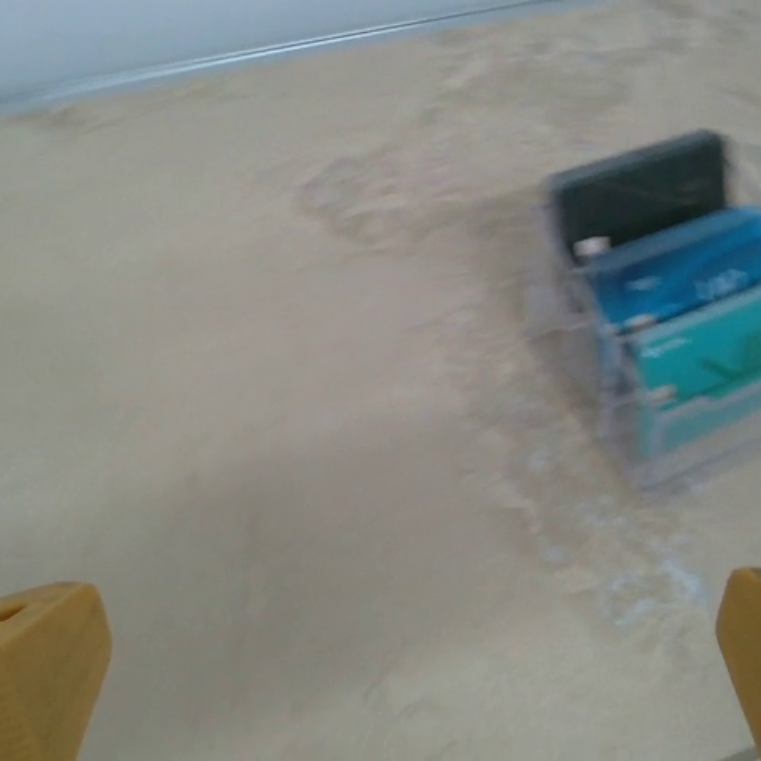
After mirroring the image left-to-right, on which side of the gripper, left or right, would the blue card near 688,278 sit?
Answer: left
Turning the camera which way, right or left, would fail to move the green card near 723,341 toward the centre of the frame?
Answer: left
If the image were mirrored left to right before planning, on which side, left or right, would the blue card near 688,278 appear?
Answer: left
